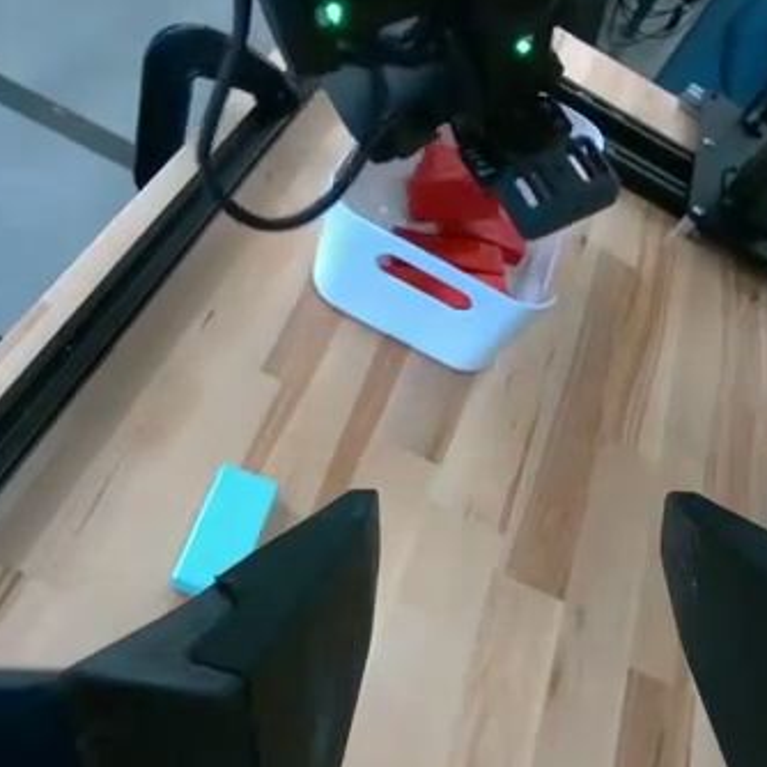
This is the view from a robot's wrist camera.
Estimate the left/right move needed to align the gripper with the white bin at <458, 336>. (Unit: inches)
0.6 inches left
In this picture, how far from the camera is the white bin at <458, 336>? (Unit: inches)
17.2 inches
